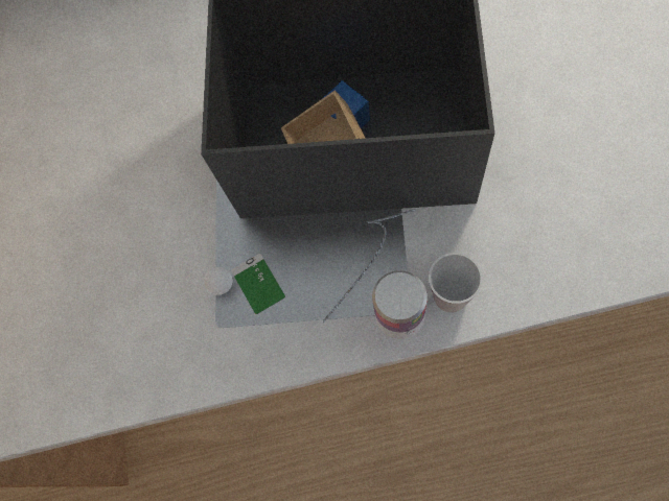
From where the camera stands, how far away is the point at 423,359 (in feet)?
5.602

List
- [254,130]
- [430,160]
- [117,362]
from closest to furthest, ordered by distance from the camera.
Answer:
[430,160] < [117,362] < [254,130]

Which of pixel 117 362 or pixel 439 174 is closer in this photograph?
pixel 439 174

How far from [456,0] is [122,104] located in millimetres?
602

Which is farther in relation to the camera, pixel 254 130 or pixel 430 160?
pixel 254 130

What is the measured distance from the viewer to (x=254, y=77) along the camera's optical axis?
3.680ft

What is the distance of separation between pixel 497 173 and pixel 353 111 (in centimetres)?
25.1

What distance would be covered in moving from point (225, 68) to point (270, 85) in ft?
0.518

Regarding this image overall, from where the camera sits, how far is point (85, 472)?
1460mm

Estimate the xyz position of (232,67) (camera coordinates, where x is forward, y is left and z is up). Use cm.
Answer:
(103.7, 16.2, 29.3)

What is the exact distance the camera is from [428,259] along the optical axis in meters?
1.003

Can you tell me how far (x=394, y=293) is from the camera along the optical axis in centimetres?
87.5

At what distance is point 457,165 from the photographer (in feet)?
2.951

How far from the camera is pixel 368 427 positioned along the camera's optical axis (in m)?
1.663

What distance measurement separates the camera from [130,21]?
1.220 meters

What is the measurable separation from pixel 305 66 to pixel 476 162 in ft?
1.211

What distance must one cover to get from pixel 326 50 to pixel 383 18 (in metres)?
0.115

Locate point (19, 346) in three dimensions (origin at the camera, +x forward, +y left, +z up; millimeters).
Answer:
(1023, 493, -150)

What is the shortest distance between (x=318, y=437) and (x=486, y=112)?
1.087 m

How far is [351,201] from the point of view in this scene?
1.006 meters

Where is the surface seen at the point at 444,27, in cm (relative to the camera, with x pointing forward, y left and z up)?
(101.0, -17.2, 34.8)

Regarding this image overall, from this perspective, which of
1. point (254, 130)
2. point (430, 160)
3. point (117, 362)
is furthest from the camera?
point (254, 130)
